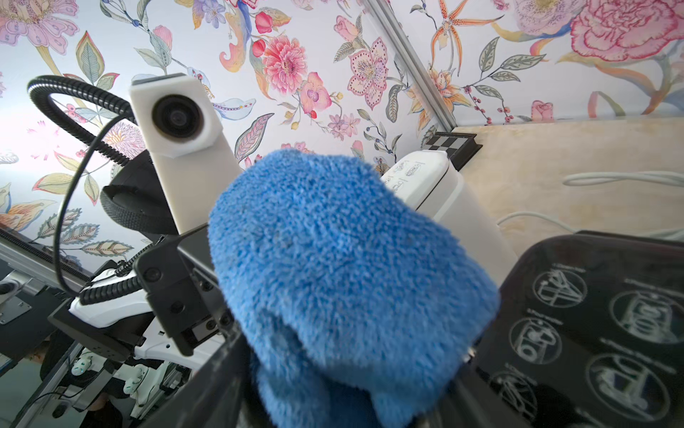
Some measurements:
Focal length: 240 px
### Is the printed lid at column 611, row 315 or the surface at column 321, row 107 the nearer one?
The printed lid at column 611, row 315

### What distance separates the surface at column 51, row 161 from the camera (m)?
0.550 meters

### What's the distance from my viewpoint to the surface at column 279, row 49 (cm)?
63.6 centimeters

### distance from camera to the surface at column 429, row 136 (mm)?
809 millimeters

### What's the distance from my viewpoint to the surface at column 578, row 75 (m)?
0.441 meters

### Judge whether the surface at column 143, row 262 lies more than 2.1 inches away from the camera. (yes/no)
Yes

